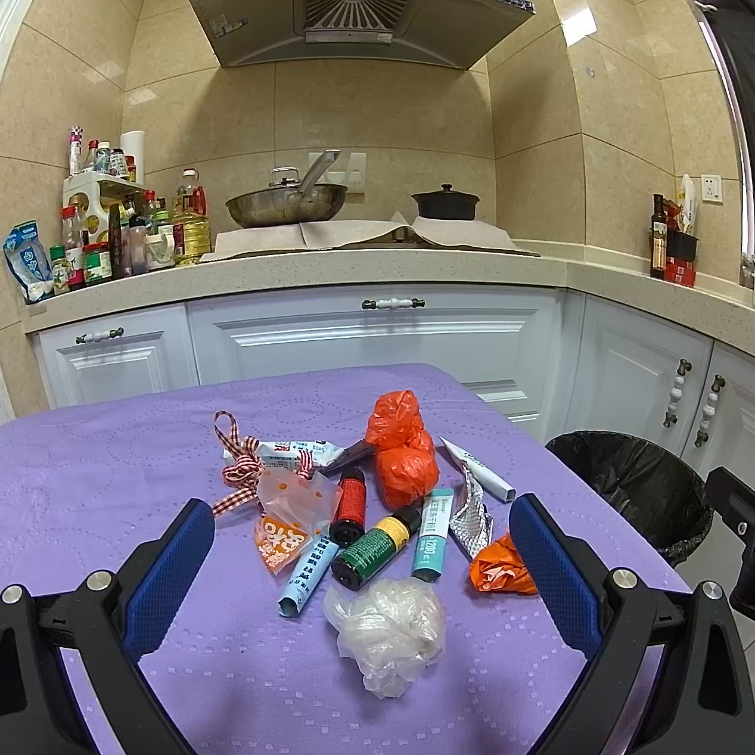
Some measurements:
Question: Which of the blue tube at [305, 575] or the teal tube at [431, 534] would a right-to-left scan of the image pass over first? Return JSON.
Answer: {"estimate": "the teal tube"}

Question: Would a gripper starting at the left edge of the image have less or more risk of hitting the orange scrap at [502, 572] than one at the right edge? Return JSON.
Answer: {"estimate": "less"}

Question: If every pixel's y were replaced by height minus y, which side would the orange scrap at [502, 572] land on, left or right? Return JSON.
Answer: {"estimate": "right"}

